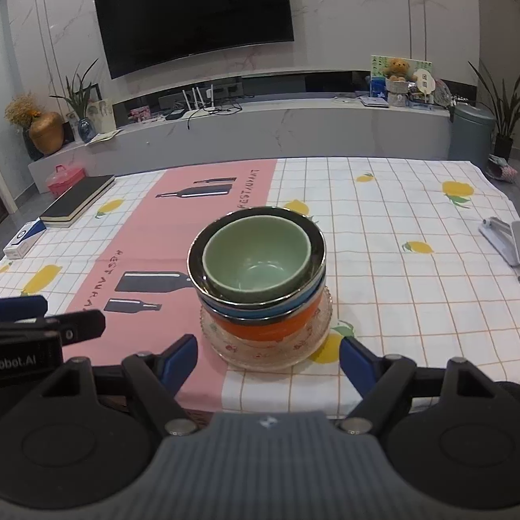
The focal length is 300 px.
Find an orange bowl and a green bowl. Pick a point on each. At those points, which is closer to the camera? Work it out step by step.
Orange bowl: at (279, 331), depth ≈ 26.7 cm
Green bowl: at (254, 259), depth ≈ 30.7 cm
Compare the depths: 26.7 < 30.7
Closer to the camera: orange bowl
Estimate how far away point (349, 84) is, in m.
1.579
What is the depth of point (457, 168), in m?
0.615
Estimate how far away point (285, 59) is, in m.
1.474
